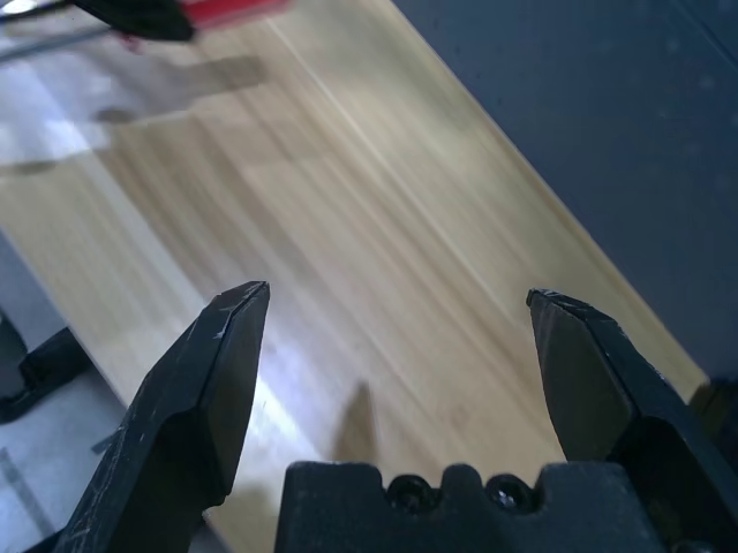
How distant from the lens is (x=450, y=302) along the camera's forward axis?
0.851 feet

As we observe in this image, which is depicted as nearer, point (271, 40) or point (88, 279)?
point (88, 279)

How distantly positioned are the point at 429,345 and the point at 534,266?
9.2 centimetres

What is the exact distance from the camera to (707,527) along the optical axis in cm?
6.6

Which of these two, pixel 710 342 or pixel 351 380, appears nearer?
pixel 351 380

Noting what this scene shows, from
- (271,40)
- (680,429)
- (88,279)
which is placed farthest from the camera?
(271,40)

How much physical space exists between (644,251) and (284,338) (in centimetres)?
23.7

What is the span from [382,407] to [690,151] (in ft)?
0.70

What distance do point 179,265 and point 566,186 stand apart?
250 mm

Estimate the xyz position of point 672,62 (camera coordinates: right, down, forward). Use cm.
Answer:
(15.7, -10.7, 22.8)

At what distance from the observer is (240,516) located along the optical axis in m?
0.20

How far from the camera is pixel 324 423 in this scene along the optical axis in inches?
8.55

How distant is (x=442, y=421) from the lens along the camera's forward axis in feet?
0.77

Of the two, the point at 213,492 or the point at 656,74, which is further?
the point at 656,74

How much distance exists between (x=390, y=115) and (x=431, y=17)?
8.5cm

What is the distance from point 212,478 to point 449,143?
26.2 cm

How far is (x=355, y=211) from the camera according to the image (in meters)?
0.26

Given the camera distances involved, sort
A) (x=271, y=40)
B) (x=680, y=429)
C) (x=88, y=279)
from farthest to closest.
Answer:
(x=271, y=40) > (x=88, y=279) > (x=680, y=429)

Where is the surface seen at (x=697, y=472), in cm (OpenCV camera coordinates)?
(5.0, 2.9, 6.8)

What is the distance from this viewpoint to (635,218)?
288 mm

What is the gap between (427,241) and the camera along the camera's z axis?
0.27 m

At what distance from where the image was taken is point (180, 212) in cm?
23.5

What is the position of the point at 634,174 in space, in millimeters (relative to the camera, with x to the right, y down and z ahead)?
(165, -61, 273)
